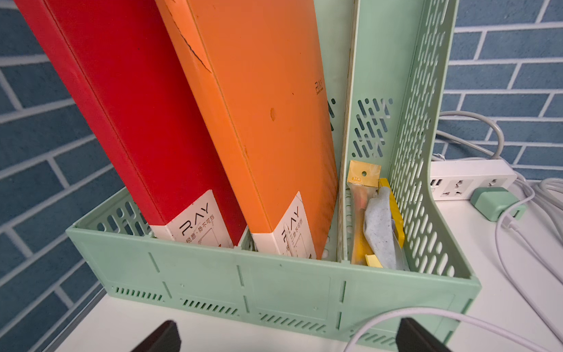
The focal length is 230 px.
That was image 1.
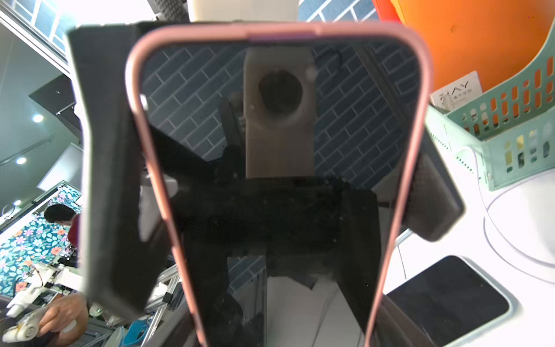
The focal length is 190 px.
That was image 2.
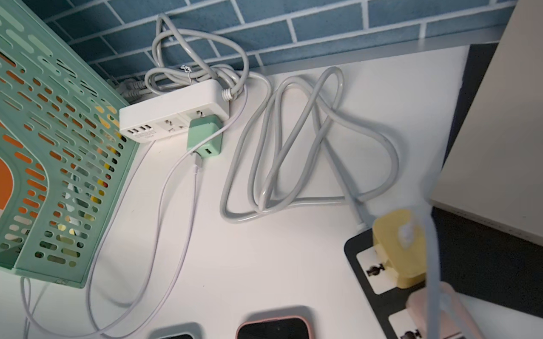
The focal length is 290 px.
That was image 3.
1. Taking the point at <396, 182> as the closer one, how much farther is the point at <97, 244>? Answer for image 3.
It's 8.8 cm farther away.
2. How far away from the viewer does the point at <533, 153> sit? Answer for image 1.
It's 40.3 cm away.
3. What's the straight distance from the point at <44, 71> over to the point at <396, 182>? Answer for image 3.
Best guess: 41.1 cm.
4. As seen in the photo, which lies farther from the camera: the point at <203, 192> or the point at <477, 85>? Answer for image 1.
The point at <477, 85>, I'd say.
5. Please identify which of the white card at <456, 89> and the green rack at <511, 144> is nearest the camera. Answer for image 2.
Should be the green rack.
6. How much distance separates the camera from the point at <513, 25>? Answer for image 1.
Depth: 34.2 cm.
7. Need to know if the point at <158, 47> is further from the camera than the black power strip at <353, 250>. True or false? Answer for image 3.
True.
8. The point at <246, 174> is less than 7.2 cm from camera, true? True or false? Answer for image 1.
False.
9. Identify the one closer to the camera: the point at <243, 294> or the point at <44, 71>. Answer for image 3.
The point at <243, 294> is in front.
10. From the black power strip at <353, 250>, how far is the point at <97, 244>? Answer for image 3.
My estimate is 34.9 cm.
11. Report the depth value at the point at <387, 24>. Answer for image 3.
Its depth is about 38.7 cm.
